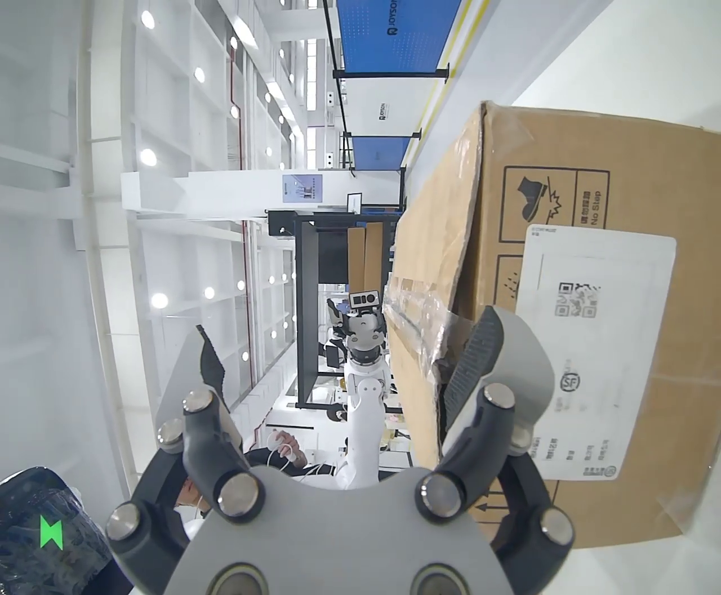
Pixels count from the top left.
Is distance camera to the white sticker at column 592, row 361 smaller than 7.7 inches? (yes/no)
yes
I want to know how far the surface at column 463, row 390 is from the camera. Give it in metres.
0.08 metres
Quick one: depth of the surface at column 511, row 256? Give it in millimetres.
127 millimetres
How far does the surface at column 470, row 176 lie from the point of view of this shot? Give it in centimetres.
13 centimetres
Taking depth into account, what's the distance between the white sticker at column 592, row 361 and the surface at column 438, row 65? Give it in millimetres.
3442 millimetres
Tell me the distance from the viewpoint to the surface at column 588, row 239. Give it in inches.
5 inches
